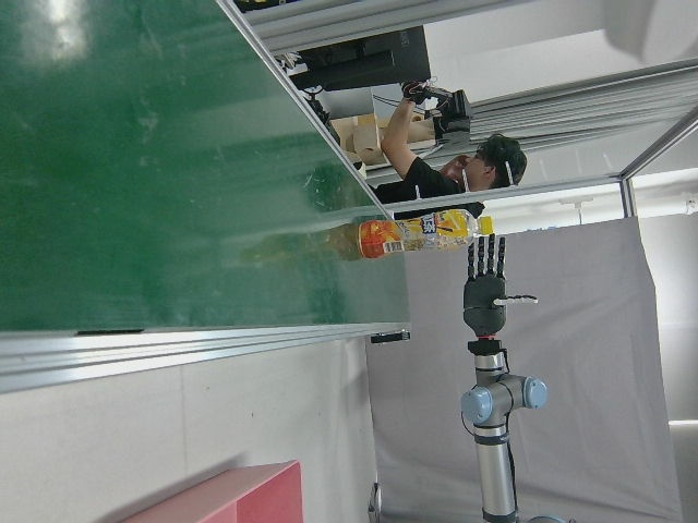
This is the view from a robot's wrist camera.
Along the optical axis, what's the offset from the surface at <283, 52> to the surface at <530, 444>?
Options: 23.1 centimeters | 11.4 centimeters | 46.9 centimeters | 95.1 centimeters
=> 95.1 centimeters
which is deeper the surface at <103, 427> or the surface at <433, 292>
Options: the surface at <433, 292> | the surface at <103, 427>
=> the surface at <433, 292>
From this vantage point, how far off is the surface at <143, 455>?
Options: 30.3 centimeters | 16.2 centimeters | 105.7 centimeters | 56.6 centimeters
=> 56.6 centimeters
